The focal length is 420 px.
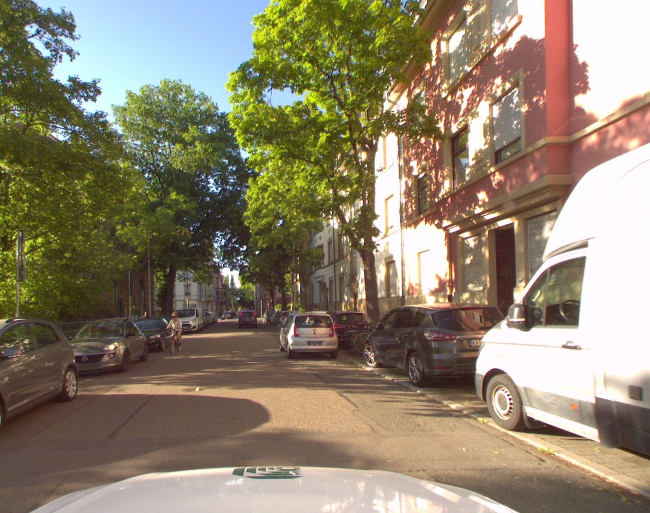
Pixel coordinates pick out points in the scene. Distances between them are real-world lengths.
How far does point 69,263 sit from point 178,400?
12794 millimetres

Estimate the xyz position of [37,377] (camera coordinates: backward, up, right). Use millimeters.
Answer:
(-5603, -1801, -4414)

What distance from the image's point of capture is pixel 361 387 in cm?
818

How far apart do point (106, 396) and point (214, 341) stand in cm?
1317

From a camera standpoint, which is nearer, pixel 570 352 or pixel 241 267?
pixel 570 352

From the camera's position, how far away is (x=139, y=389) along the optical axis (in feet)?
25.1

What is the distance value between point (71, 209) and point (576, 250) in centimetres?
912

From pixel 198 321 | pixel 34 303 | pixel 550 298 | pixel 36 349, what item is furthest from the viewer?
pixel 198 321

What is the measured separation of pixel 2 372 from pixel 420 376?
23.2ft

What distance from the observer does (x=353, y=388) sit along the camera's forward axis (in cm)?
806

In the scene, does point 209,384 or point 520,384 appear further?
point 209,384

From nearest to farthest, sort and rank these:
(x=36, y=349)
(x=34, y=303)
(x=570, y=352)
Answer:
(x=570, y=352) → (x=36, y=349) → (x=34, y=303)

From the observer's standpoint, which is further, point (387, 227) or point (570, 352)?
point (387, 227)

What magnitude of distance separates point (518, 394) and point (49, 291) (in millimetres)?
17559

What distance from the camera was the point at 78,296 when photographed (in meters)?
16.2

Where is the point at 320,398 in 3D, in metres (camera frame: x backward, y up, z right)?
(-6.96, -2.41, -0.12)

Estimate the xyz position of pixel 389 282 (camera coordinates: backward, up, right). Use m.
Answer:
(-21.57, -1.34, 3.03)

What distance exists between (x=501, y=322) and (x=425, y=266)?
1208cm

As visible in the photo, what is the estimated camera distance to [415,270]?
1815 centimetres

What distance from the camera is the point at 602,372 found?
4.11m

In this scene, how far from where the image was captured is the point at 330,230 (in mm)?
34234

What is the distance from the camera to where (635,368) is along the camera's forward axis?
3.81m

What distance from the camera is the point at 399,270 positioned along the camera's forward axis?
65.6 ft
